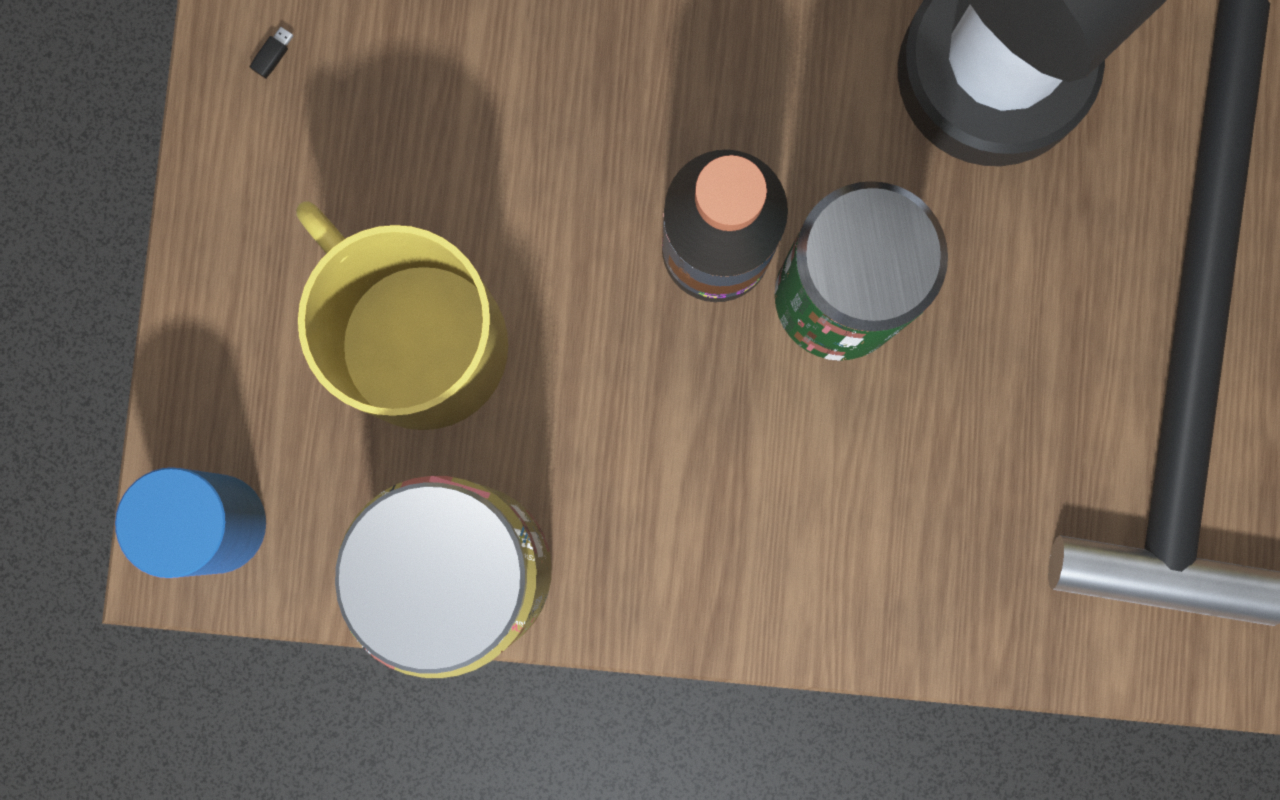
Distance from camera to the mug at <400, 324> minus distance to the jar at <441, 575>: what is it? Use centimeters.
14.4 cm.
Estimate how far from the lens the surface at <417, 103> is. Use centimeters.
81.0 cm.
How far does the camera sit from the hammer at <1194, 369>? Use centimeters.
77.2 cm.
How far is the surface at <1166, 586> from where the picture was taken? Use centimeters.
76.2 cm.
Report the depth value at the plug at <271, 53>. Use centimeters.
80.5 cm.
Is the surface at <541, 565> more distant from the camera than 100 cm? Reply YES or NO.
NO.
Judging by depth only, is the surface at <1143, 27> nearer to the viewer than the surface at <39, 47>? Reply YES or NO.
YES.
